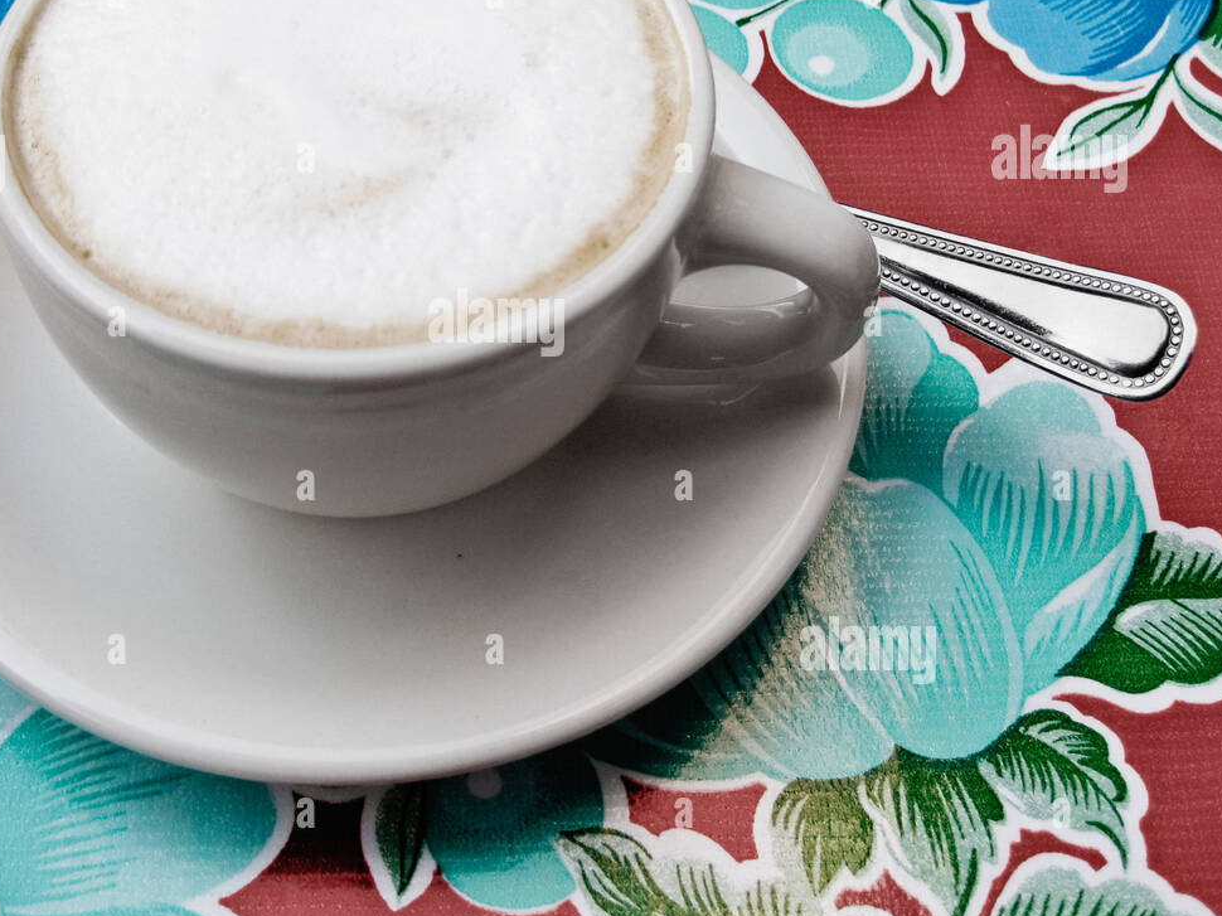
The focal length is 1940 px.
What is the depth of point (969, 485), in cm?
33.0
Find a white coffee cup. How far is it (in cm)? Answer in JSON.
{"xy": [445, 386], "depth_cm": 25.6}
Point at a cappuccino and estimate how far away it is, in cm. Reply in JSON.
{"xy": [344, 98], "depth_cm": 27.6}
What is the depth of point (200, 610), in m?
0.29
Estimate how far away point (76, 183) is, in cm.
26.8
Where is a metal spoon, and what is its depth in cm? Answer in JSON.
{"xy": [1042, 308], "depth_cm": 34.6}
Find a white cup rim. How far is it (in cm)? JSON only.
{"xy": [338, 357], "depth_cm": 25.1}
